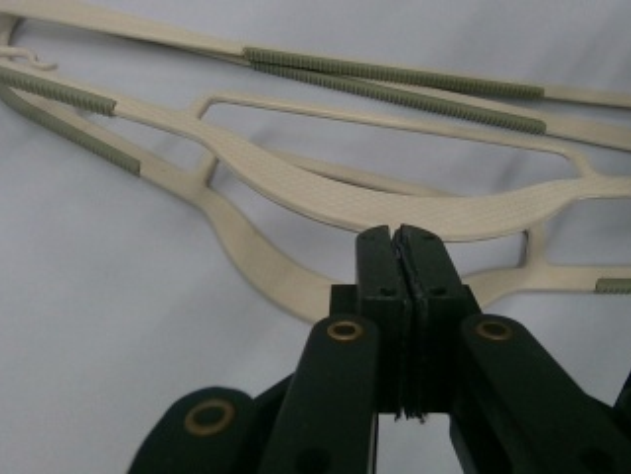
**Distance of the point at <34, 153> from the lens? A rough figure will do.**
20 centimeters from the camera.

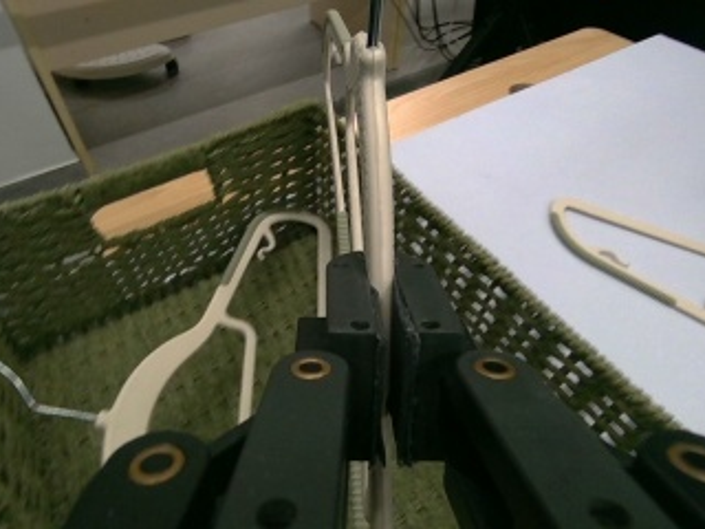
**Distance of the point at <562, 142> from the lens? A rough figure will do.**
53 centimeters from the camera.

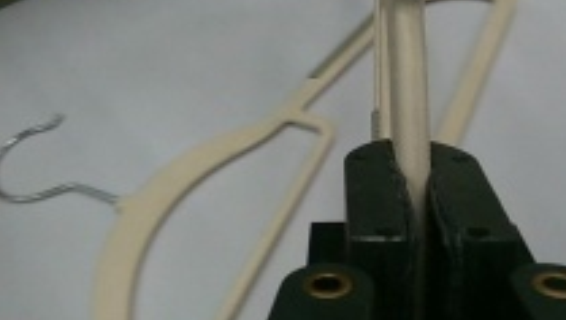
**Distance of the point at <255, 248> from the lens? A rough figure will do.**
25 centimeters from the camera.

